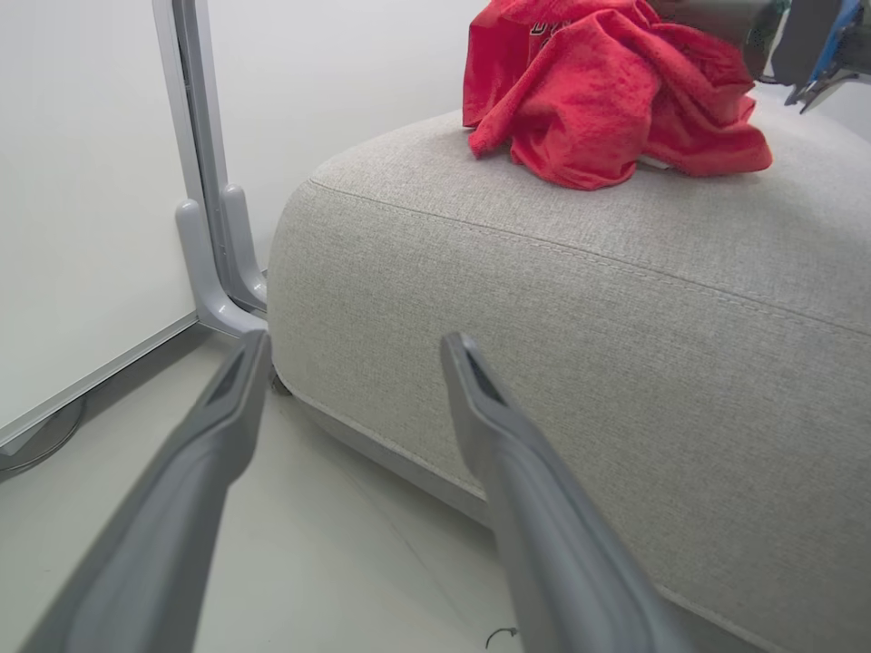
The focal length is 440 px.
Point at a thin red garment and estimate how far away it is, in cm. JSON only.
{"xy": [607, 91], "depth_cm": 26.4}
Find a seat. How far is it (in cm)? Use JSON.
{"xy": [607, 316], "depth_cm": 25.6}
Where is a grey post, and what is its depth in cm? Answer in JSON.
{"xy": [209, 180], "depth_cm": 60.6}
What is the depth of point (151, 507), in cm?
6.3
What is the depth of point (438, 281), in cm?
30.7
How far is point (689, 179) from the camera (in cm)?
29.5
